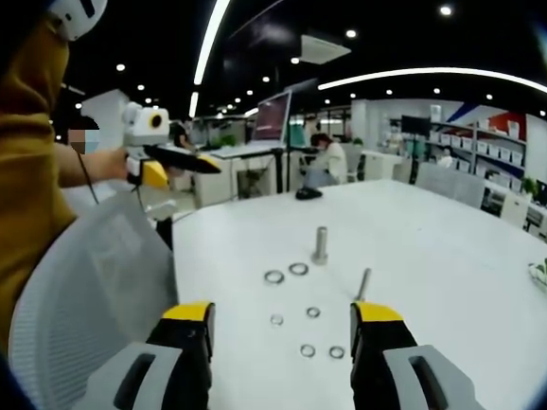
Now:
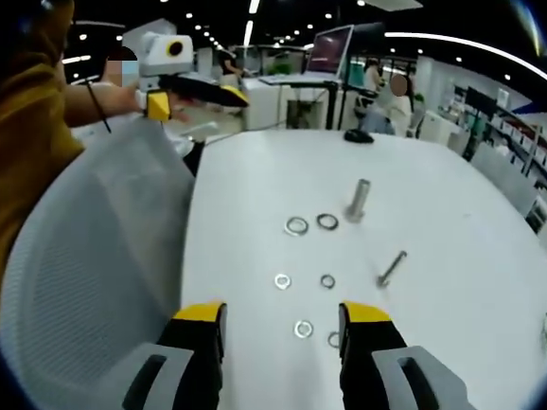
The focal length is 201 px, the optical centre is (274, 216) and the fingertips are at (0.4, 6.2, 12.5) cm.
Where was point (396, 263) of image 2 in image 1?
[364, 280]
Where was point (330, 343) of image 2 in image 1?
[332, 355]
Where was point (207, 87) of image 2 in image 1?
[184, 157]
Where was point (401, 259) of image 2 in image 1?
[368, 276]
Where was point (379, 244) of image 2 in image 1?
[347, 274]
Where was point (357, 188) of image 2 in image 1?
[317, 236]
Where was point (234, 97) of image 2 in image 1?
[208, 165]
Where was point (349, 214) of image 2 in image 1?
[316, 258]
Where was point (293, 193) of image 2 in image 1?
[263, 252]
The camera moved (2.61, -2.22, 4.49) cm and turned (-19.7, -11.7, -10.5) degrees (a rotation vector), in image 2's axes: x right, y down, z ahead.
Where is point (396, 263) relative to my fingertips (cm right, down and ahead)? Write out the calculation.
Match in image 1: (364, 280)
Lens distortion: too large to triangulate
Depth ≈ 18.4 cm
Right of the camera ≈ 13.0 cm
Down from the camera ≈ 5.1 cm
Offset = (right, down, depth) - fingertips = (13.0, 5.1, 18.4) - (0.4, 6.2, 12.5) = (12.6, -1.1, 5.9) cm
Is that point where the fingertips would close? no
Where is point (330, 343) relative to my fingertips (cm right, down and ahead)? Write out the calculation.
Match in image 1: (332, 355)
Lens distortion: too large to triangulate
Depth ≈ 16.5 cm
Right of the camera ≈ 5.5 cm
Down from the camera ≈ 12.6 cm
Offset = (right, down, depth) - fingertips = (5.5, 12.6, 16.5) - (0.4, 6.2, 12.5) = (5.1, 6.4, 4.0) cm
Is that point where the fingertips would close? no
